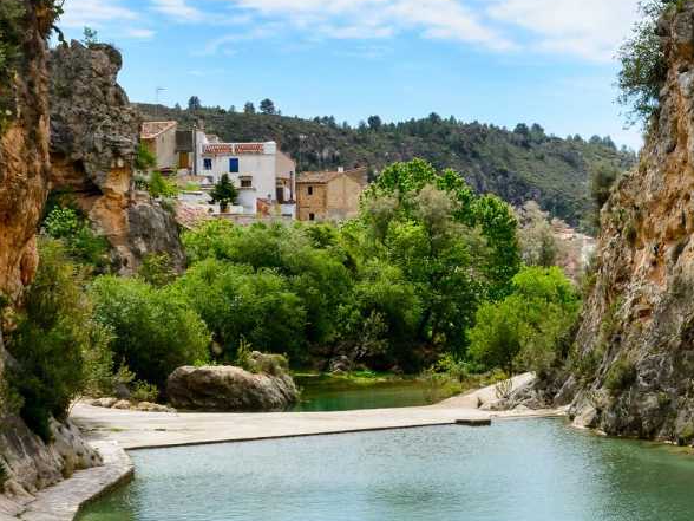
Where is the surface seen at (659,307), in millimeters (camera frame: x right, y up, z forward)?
(9712, -1457, 41465)

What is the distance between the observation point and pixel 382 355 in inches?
2811

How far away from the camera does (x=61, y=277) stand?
34.6 m

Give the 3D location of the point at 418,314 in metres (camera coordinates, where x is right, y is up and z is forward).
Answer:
(3.86, -2.88, 72.26)

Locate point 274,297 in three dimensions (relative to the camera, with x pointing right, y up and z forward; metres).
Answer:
(-3.22, -1.77, 66.22)

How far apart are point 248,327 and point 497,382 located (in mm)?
12823

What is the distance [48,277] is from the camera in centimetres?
3413

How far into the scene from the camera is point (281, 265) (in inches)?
2790

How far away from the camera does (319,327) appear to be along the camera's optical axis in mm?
70020

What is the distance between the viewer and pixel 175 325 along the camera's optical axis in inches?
2177

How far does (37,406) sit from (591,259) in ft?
99.8

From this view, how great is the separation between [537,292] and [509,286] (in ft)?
31.5

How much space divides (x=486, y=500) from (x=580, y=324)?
24.1 meters

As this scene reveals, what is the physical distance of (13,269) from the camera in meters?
32.3

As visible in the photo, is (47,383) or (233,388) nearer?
(47,383)

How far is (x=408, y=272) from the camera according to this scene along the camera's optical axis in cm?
7448

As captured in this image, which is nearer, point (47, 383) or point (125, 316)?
point (47, 383)

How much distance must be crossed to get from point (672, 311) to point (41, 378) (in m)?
19.1

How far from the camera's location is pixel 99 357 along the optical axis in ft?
151

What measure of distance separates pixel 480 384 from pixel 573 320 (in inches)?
349
